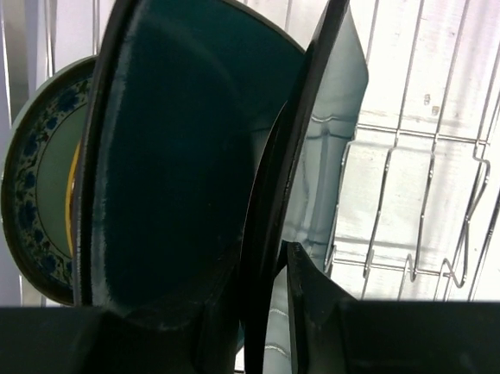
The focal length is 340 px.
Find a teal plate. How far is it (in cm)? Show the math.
Location: (47, 129)
Edge pixels: (33, 285), (53, 76)
Apparent size = √((53 − 33)² + (285 − 76)²) = 210 px
True size ≈ 10.5 cm
Distance from the camera = focal length × true size / apparent size = 340 × 10.5 / 210 = 17.0 cm
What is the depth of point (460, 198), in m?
0.284
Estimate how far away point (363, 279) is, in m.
0.303
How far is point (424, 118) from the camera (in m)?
0.268
